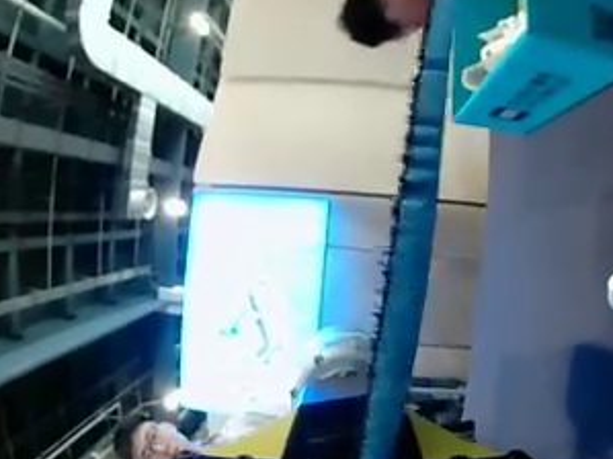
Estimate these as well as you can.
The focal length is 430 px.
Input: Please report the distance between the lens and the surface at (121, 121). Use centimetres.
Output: approx. 645 centimetres
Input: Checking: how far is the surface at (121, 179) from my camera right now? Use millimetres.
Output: approx. 6490 millimetres
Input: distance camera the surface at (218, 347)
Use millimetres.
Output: approx. 1917 millimetres
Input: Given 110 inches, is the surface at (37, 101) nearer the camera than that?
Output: no
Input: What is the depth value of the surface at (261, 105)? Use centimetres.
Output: approx. 225 centimetres
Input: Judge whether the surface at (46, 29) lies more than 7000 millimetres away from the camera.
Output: no
